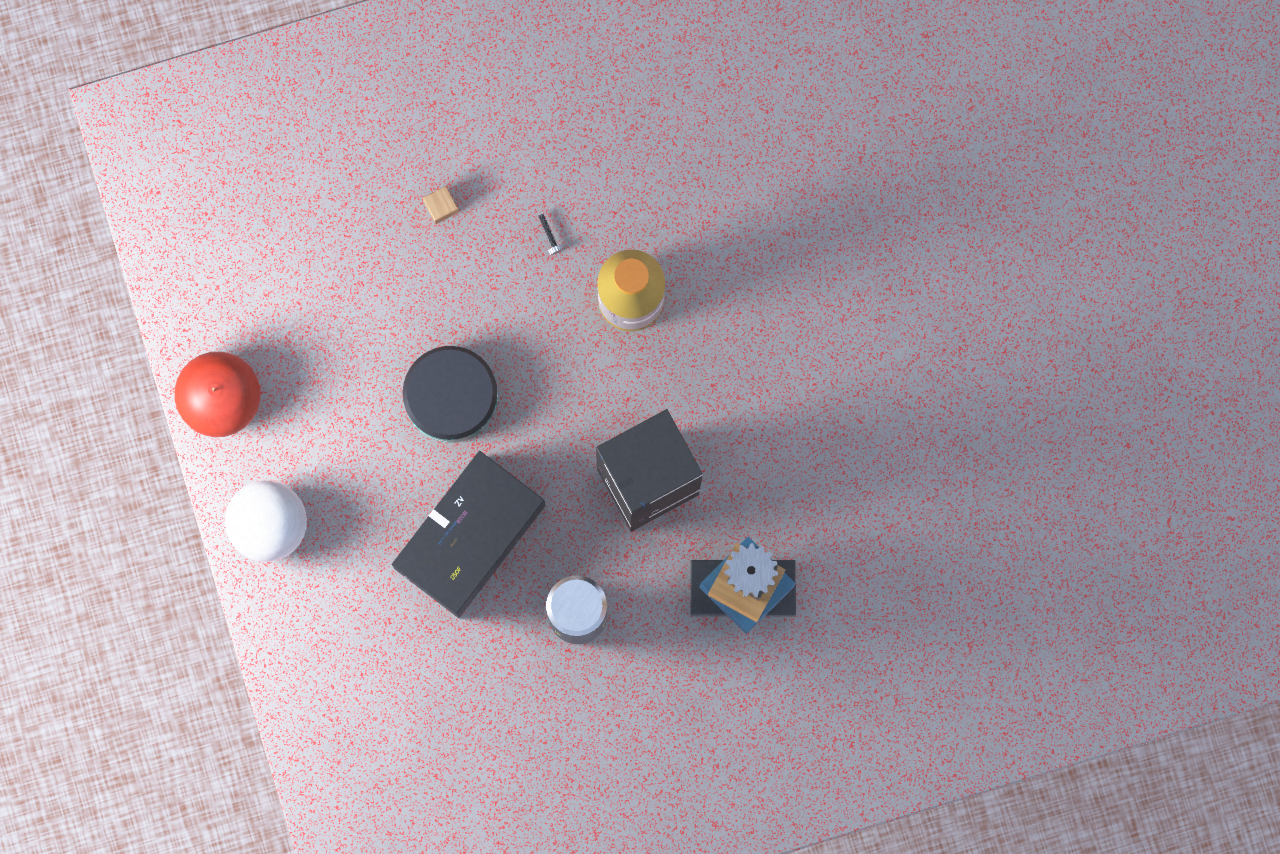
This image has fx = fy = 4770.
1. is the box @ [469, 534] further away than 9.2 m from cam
no
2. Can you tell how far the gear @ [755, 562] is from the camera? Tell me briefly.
About 4.1 m from the camera.
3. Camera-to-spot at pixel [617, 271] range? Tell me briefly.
Estimated at 4.2 m.
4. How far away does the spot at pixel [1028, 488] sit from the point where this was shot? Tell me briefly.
4.3 m, roughly.
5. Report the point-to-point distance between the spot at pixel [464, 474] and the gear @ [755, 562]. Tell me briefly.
Roughly 0.3 m in a straight line.
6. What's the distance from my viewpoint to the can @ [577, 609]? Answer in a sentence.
Its depth is about 4.2 m.
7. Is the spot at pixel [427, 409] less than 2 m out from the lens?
no
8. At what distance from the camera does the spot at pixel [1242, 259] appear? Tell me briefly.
Close to 4.3 m.
